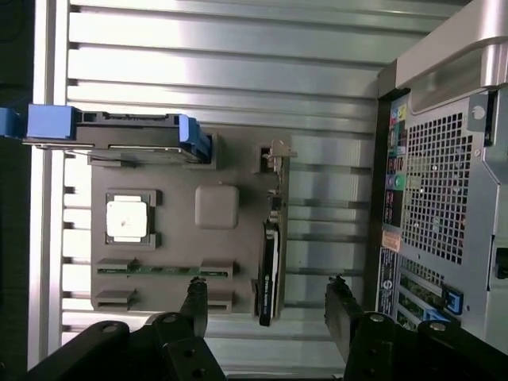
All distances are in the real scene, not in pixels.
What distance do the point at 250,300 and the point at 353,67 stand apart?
288mm

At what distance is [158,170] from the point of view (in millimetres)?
344

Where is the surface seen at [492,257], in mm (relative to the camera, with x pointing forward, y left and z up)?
(194, -150, -39)

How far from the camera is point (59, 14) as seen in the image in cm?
34.0

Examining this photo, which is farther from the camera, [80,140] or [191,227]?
[191,227]

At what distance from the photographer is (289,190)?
0.36 meters

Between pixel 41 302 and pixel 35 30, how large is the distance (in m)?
0.31

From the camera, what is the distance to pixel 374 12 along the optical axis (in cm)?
34.7

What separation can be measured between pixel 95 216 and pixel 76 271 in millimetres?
69

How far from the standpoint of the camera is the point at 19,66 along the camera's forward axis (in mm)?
1165

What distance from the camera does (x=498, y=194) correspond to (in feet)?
0.63

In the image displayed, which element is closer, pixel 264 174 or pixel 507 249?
pixel 507 249

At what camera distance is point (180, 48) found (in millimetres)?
345

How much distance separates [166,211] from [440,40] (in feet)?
0.97

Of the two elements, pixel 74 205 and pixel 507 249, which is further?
pixel 74 205

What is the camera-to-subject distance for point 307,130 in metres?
0.35

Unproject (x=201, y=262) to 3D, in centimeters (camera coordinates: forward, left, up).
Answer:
(35.0, 5.8, -7.7)

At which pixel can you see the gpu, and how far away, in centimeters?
[268, 266], 27.8 centimeters
